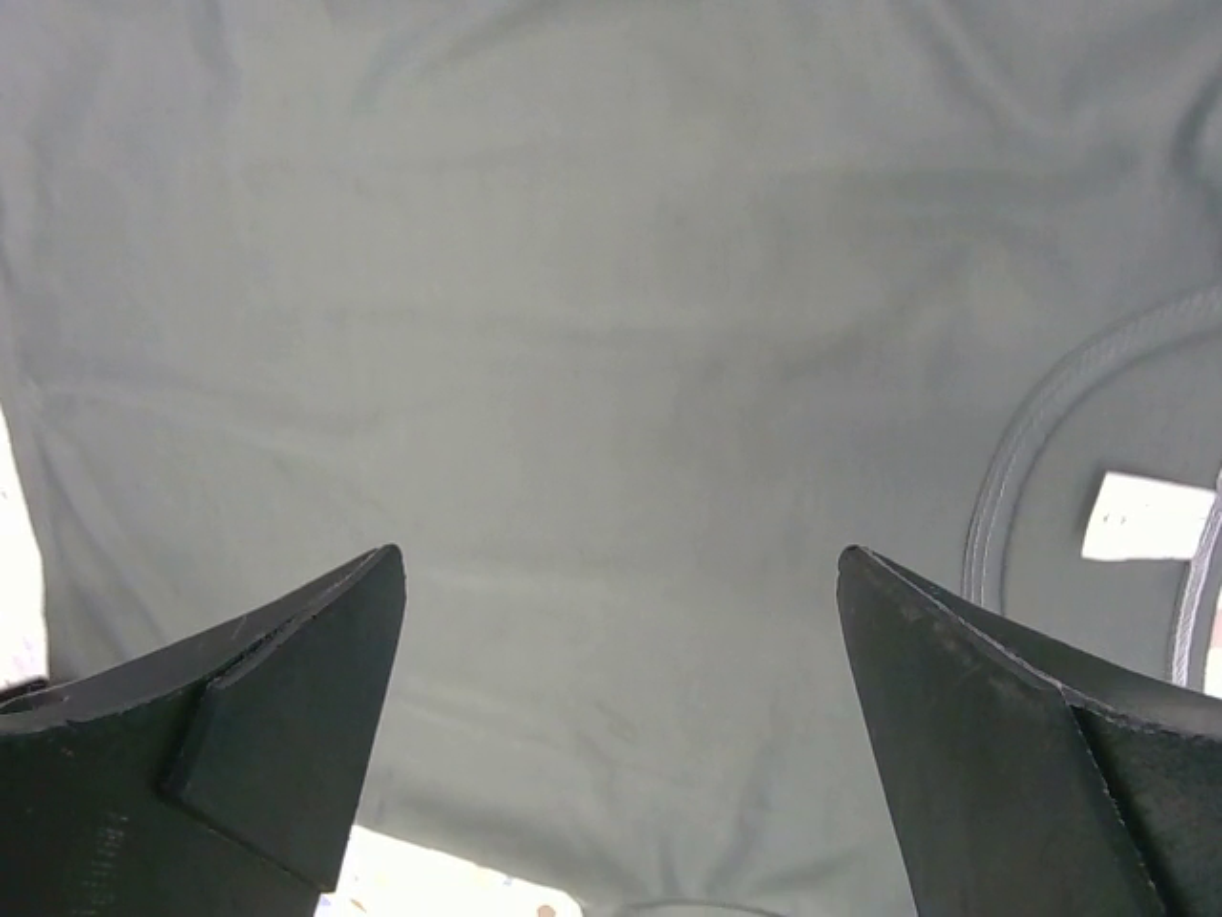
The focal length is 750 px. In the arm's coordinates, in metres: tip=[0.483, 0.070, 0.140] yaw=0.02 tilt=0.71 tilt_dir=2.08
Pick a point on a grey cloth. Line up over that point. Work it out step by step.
Grey cloth: pixel (621, 306)
Where the gripper would land: (758, 435)
Error right in the picture ~ -0.050 m
Error up in the picture ~ 0.043 m
Picture right, in the arm's axes = (cos(yaw), sin(yaw)) = (cos(0.02), sin(0.02)) = (1.000, 0.020)
Picture up, in the arm's axes = (-sin(yaw), cos(yaw)) = (-0.020, 1.000)
Move = error right * picture right + error up * picture up = -0.050 * (1.000, 0.020) + 0.043 * (-0.020, 1.000) = (-0.051, 0.042) m
New position = tip + move = (0.483, 0.070) + (-0.051, 0.042) = (0.432, 0.112) m
Length of the move = sqrt((-0.051)**2 + 0.042**2) = 0.066 m
Lined up to begin with (within 0.02 m)? 0.066 >= 0.02, so no
